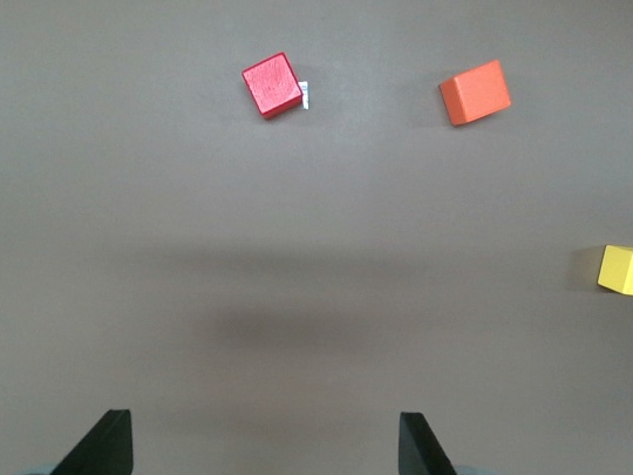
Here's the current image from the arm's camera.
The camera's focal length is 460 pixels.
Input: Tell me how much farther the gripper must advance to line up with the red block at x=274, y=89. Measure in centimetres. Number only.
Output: 32.2
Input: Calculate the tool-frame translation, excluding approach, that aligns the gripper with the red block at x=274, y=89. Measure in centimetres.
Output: left: 1.2, up: 20.0
